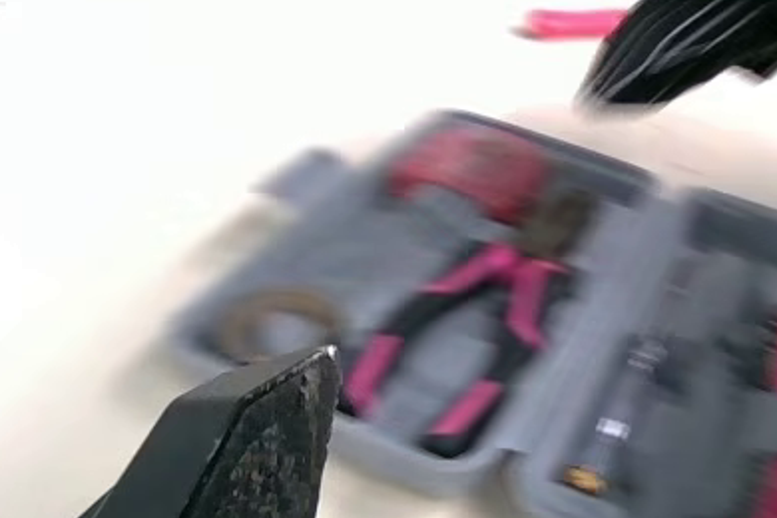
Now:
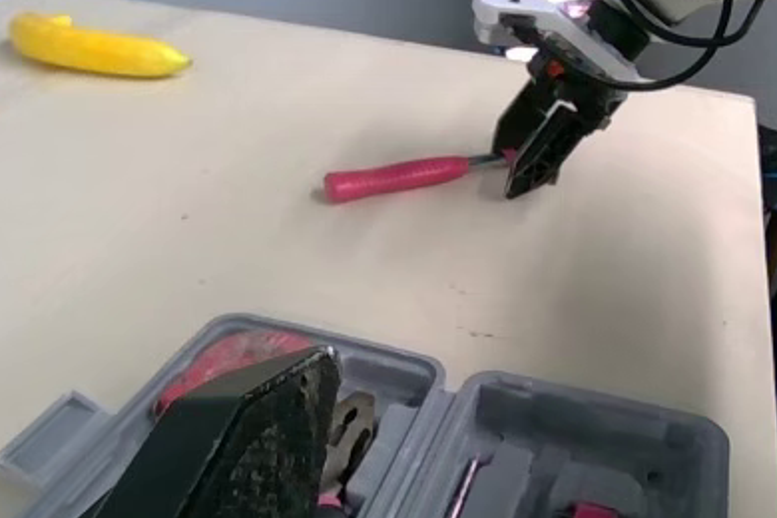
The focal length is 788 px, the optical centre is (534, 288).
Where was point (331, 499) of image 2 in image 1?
[548, 265]
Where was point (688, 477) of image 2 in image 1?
out of view
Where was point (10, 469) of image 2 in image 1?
[265, 197]
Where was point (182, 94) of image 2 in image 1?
out of view
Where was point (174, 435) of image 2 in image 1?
on the gripper
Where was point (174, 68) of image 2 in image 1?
out of view
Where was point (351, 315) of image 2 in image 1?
[559, 133]
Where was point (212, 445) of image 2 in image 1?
on the gripper
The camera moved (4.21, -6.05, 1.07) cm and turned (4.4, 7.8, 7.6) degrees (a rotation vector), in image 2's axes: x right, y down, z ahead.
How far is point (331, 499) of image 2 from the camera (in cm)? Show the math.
In image 1: (548, 265)
Lens distortion: small
Without the rotation = (548, 265) rotated by (-4.4, -7.8, -7.6) degrees = (441, 331)
Disparity in y = 331 - 499 = -168 px
Pixels from centre = 331 - 288 = 43 px
Depth = (focal length · move down - pixels from centre · move ahead) / disparity = (788 · (-6.05) - 43 · 1.07) / (-168) = (-4767.4 - 46.01) / (-168) = -4813.41 / (-168) = 28.7 cm
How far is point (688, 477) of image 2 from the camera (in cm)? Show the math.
In image 1: out of view, so can't triangulate
Estimated depth ≈ 31.9 cm
